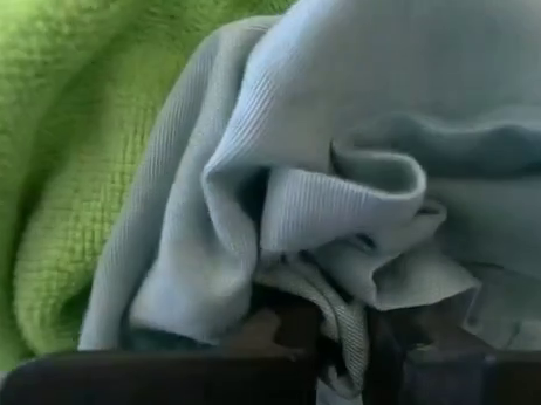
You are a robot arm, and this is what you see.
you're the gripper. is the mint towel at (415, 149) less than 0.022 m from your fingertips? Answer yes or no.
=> no
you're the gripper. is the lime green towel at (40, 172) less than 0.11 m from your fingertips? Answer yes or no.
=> yes
